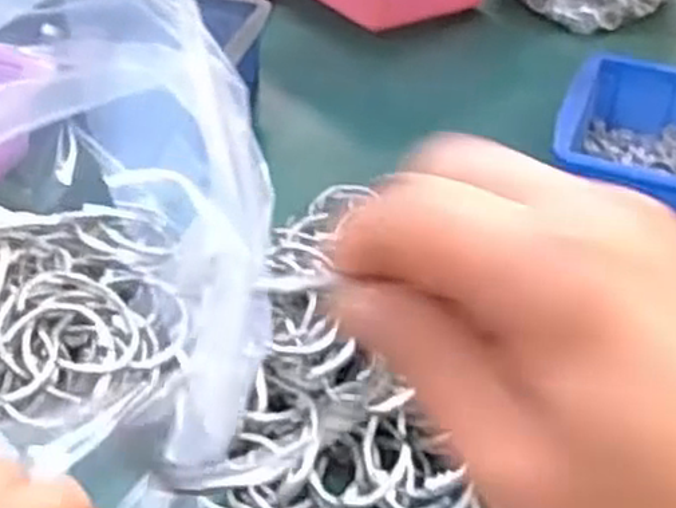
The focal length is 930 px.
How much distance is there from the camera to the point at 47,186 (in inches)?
26.32

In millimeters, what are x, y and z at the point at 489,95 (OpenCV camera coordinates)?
(148, -155, 873)

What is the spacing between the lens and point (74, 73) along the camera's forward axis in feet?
1.88

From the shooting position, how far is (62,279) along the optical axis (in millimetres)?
509

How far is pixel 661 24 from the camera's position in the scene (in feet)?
3.09

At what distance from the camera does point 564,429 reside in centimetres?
17.2

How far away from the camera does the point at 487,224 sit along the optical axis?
0.18 m

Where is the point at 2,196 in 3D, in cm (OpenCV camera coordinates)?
(-23.3, -4.4, 66.3)

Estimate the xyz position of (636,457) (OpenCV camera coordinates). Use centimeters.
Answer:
(5.4, 3.5, 16.8)

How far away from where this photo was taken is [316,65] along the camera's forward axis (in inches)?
34.08

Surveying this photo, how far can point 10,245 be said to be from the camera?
54.0 centimetres

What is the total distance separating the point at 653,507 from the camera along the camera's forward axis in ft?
0.55
